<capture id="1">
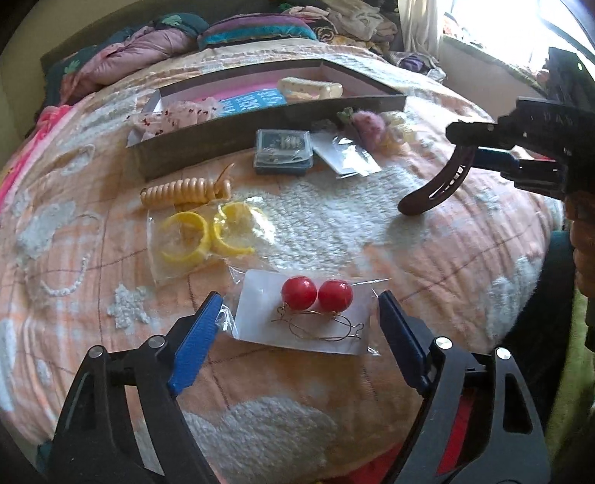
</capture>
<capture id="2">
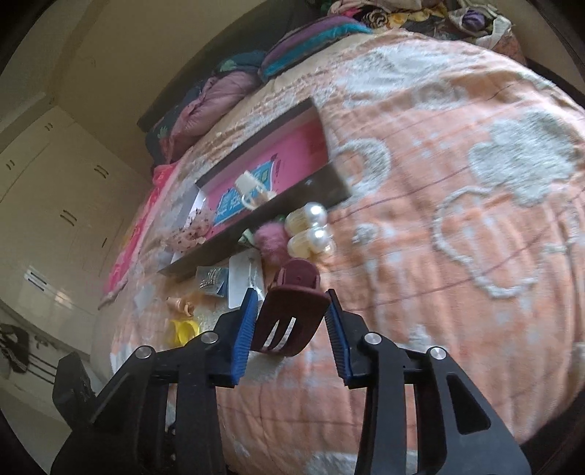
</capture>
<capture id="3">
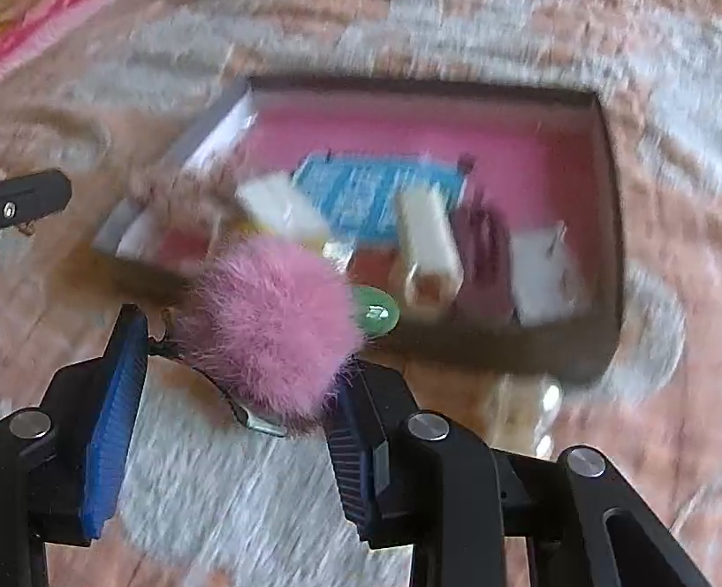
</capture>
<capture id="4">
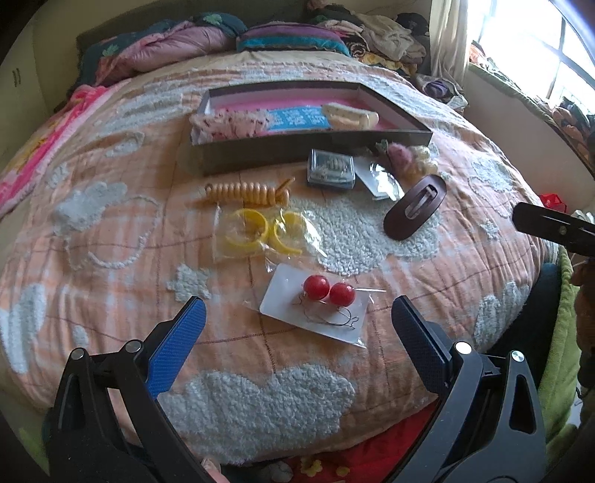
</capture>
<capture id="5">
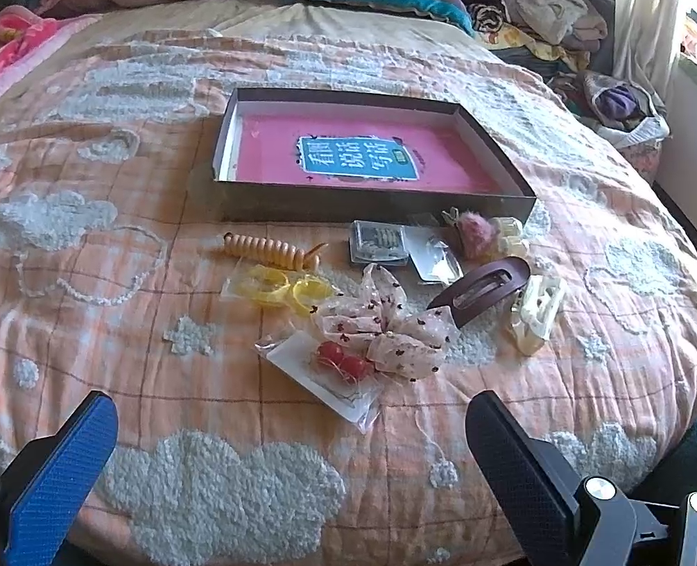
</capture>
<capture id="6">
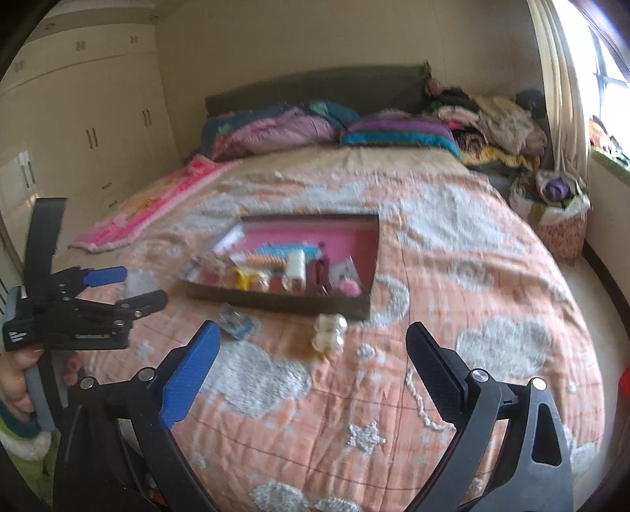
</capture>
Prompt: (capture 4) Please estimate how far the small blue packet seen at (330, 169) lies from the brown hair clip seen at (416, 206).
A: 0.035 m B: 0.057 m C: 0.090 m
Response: C

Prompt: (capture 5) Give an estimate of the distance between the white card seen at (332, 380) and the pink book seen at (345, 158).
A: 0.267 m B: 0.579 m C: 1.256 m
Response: A

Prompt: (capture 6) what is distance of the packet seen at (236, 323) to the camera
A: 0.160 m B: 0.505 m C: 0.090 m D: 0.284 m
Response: D

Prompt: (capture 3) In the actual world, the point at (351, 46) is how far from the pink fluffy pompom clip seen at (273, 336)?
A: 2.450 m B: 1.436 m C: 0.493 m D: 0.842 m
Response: C

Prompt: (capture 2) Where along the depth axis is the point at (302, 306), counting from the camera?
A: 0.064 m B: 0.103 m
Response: B

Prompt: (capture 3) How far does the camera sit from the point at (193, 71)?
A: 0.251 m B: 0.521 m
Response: B

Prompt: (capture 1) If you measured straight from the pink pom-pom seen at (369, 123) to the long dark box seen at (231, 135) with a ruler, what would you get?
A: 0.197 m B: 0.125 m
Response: B

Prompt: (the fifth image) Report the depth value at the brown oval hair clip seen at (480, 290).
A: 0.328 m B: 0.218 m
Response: A

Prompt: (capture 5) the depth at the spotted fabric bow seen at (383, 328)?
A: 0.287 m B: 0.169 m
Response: A

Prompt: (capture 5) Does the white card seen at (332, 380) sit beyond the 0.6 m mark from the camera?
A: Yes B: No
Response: B

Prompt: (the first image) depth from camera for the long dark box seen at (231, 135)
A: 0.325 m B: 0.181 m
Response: B

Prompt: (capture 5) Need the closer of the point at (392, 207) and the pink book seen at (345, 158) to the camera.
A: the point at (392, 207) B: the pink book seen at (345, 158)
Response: A

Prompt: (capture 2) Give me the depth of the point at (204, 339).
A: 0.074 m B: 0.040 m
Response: A

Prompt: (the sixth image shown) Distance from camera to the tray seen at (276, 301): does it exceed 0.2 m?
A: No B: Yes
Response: B

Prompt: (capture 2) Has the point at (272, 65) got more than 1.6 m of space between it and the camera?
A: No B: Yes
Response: A

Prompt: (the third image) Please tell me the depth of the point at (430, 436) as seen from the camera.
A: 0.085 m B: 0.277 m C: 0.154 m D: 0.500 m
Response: A

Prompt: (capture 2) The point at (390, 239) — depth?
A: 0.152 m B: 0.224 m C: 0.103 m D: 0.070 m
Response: A

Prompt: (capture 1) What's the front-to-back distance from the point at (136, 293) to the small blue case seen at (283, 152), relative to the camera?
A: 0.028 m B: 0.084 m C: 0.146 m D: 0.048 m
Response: D

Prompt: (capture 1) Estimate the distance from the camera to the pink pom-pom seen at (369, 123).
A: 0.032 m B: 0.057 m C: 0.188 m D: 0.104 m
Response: C

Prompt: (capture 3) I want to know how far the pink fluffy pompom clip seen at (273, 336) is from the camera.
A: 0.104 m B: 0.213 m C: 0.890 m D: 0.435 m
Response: A

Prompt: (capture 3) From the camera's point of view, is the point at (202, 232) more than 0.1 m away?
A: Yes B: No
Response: A

